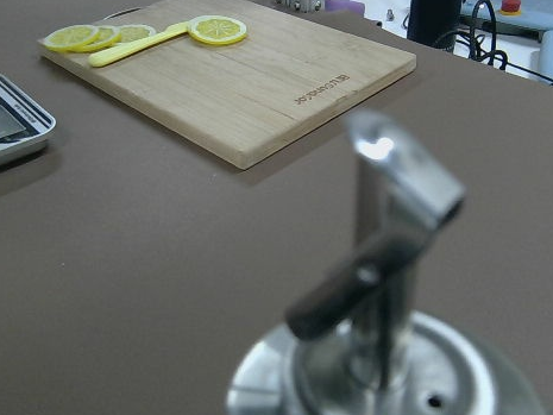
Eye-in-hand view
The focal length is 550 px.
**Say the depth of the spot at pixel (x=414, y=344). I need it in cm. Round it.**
16

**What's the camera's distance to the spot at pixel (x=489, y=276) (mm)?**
330

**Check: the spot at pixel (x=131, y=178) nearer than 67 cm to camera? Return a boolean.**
True

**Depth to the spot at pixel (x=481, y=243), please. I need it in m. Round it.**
0.35

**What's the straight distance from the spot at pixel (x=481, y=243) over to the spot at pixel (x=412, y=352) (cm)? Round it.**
21

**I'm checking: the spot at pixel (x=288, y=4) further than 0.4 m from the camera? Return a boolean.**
True

